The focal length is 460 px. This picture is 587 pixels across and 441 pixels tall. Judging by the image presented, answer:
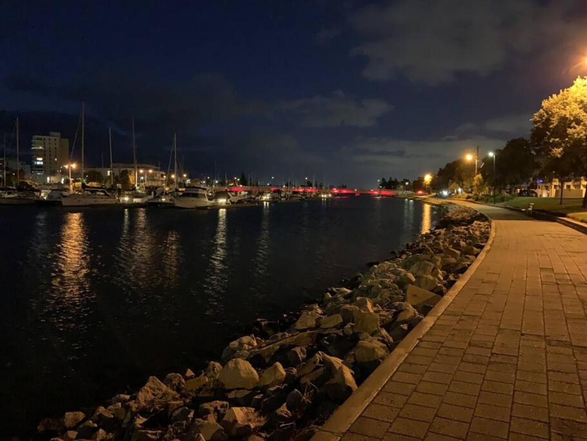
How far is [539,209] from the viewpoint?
3637 centimetres

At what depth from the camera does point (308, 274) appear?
64.7ft

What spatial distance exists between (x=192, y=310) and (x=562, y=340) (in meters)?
10.0

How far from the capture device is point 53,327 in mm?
11987

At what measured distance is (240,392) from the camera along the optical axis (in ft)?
20.7

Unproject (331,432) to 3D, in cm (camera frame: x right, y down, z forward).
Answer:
(33, 181, 397)

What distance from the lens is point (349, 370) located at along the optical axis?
224 inches

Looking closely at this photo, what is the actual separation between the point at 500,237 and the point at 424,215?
45298 mm

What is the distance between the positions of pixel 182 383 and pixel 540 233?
19022 millimetres

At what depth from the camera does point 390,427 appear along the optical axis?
403 centimetres

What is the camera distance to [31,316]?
511 inches

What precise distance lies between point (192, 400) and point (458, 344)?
3772 millimetres

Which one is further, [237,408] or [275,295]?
[275,295]

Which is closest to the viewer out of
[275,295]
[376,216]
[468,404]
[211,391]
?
[468,404]

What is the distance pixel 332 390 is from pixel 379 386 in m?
0.65

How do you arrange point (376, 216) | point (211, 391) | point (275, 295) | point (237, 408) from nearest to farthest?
point (237, 408) → point (211, 391) → point (275, 295) → point (376, 216)

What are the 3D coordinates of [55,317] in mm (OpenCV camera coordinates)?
(-6645, 2696, 12948)

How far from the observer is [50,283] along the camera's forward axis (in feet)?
57.0

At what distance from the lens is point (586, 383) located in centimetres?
493

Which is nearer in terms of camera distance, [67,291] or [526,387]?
[526,387]

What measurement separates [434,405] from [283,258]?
1998 centimetres

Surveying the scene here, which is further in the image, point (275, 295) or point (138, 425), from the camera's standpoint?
point (275, 295)

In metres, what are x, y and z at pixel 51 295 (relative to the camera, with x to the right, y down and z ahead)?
(-8.05, 2.50, 15.46)
